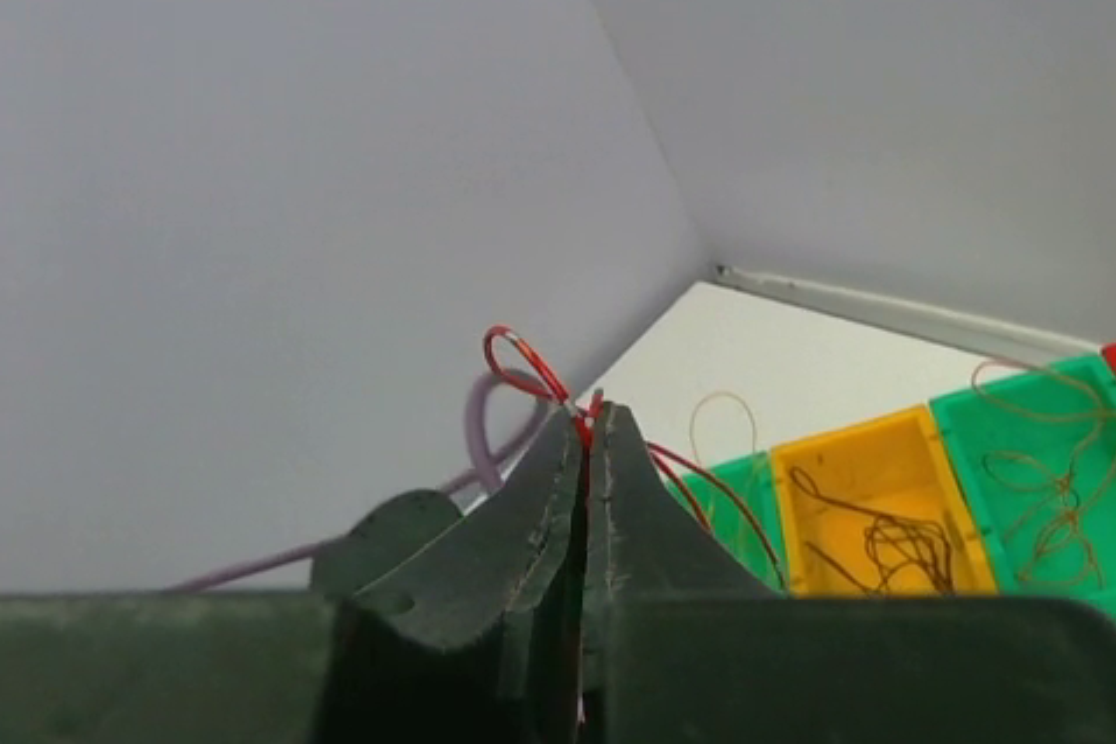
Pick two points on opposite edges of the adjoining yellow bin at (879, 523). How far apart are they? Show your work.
Physical size ≈ 11.6 cm
Edges: (785, 542), (960, 498)
Size in the image = √((960 − 785)² + (542 − 498)²) = 180 px
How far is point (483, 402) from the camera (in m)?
0.887
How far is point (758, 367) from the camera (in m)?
0.881
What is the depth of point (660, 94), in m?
0.935
